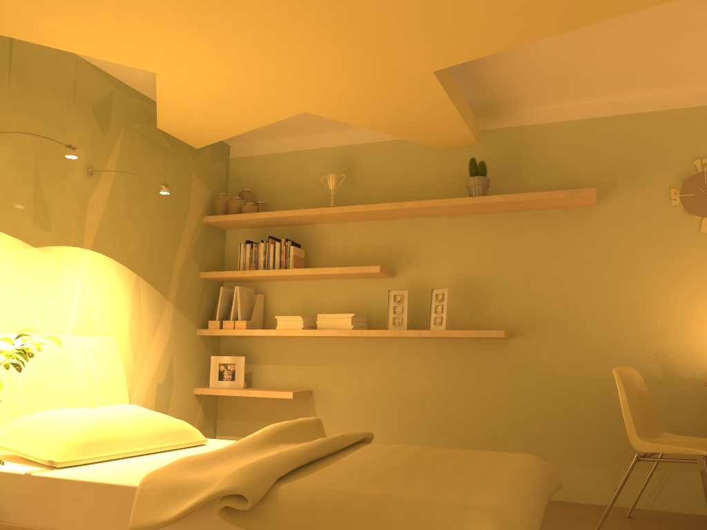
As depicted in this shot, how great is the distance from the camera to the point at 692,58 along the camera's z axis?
323cm

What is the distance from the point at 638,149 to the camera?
3.67 m

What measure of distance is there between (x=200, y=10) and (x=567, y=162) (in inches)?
95.1

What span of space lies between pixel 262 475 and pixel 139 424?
41.7 inches

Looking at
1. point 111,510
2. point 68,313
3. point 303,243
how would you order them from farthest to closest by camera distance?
point 303,243 → point 68,313 → point 111,510

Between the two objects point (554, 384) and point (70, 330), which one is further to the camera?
point (554, 384)

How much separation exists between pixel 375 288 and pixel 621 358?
5.15 ft

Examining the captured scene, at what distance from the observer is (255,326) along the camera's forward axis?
435cm

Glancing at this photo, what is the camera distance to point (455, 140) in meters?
3.81

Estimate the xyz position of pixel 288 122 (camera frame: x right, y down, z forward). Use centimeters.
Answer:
(-45, -98, 423)

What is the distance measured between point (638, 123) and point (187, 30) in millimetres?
2671

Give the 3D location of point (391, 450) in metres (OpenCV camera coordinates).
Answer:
(0.16, 0.78, 2.59)

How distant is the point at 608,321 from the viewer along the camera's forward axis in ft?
11.8

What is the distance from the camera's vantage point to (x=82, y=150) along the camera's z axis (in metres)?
3.32

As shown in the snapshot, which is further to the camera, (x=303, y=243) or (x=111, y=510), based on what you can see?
(x=303, y=243)

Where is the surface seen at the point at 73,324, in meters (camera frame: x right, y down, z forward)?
(-1.47, 0.31, 3.22)

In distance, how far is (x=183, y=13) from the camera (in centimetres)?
243

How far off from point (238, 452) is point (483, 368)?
193cm

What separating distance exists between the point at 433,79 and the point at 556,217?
4.40 feet

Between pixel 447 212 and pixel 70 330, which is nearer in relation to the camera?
pixel 70 330

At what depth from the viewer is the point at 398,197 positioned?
417cm

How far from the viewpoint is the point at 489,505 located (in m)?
1.66

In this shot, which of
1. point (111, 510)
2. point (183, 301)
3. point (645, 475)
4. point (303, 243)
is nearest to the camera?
point (111, 510)
